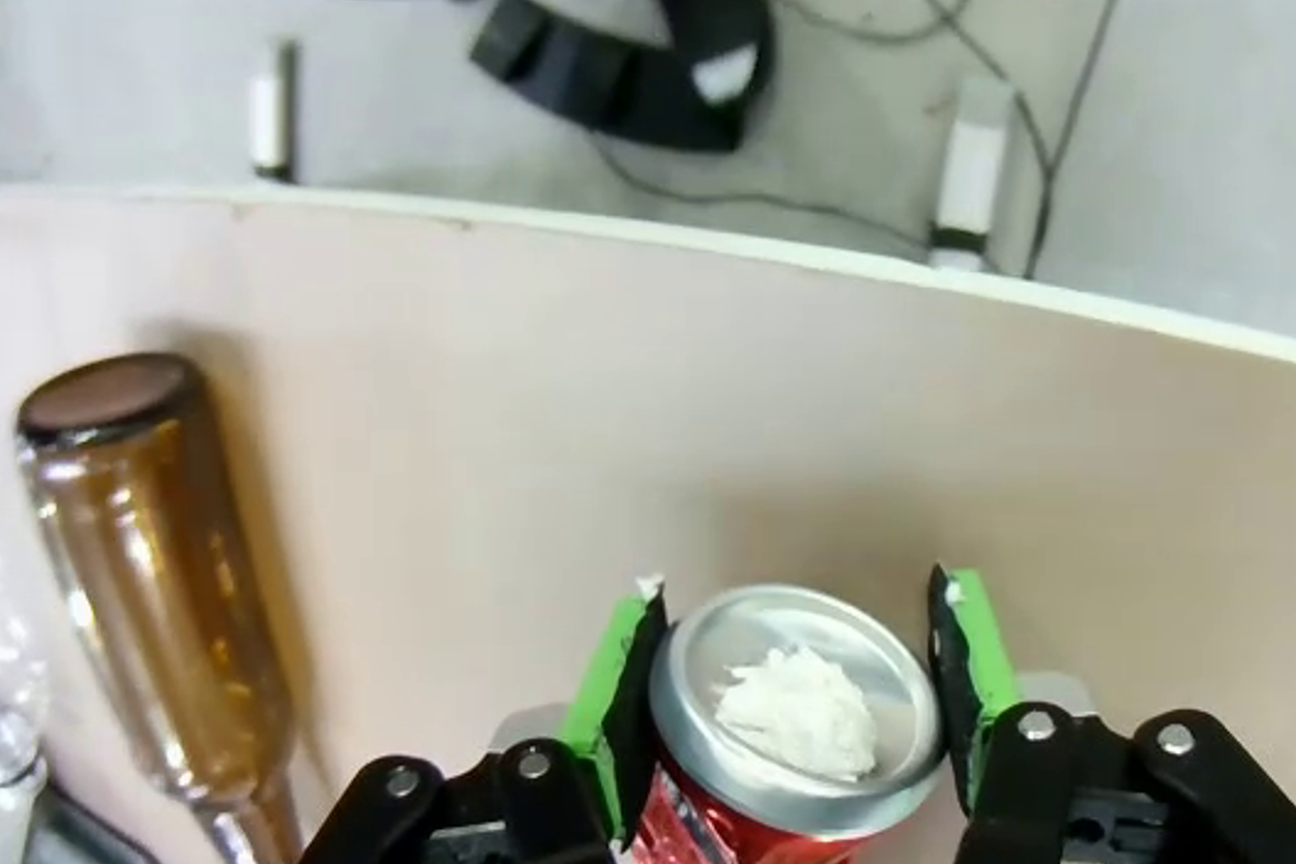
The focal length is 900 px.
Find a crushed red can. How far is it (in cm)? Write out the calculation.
Position in the image: (749, 838)
Edge pixels: (662, 755), (931, 787)
Apparent size = √((931 - 662)² + (787 - 755)²) = 271 px
Physical size ≈ 4.0 cm
Depth = focal length × physical size / apparent size = 900 × 4.0 / 271 = 13.3 cm
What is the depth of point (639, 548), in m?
0.177
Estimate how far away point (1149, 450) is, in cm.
14.4
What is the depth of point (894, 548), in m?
0.163
